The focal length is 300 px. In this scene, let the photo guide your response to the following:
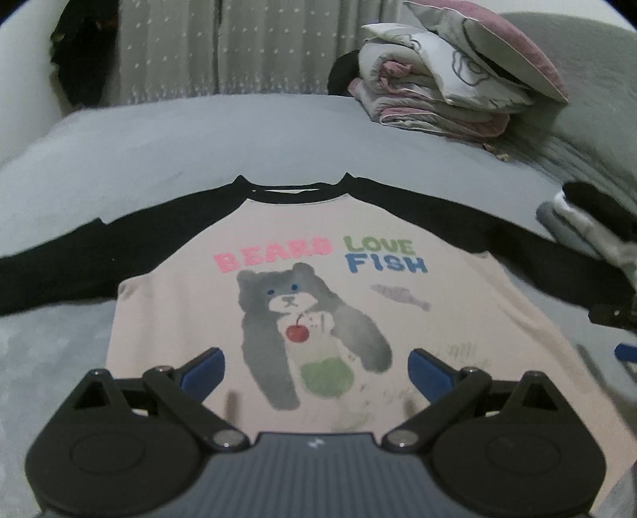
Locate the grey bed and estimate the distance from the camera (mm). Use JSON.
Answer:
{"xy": [199, 152], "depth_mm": 491}

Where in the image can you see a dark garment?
(80, 64)

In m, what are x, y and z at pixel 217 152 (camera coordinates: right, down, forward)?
(-0.182, -0.234, 0.488)

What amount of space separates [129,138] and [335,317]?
2.403 ft

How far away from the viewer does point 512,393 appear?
0.233 ft

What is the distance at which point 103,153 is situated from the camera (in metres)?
0.508

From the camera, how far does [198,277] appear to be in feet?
0.773

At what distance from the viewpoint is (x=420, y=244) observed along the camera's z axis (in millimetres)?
310

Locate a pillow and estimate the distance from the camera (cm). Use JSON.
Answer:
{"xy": [450, 84], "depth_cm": 64.6}

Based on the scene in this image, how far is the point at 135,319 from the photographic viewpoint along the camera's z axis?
193mm

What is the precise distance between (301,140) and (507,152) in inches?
26.56

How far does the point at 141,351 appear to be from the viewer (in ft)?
0.575

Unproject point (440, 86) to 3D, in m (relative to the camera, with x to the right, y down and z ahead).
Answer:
(0.353, -0.552, 0.663)

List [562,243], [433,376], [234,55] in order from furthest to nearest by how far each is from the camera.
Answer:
[234,55]
[562,243]
[433,376]

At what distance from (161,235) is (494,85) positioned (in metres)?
0.957

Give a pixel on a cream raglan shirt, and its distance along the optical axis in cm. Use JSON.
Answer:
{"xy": [167, 319], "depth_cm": 20.0}

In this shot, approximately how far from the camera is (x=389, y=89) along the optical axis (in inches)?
30.22

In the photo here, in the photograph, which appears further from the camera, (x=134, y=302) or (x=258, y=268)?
(x=258, y=268)

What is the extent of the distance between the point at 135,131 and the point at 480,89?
1000 millimetres

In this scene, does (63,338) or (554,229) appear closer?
(63,338)

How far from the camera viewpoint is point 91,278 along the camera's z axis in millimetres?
211
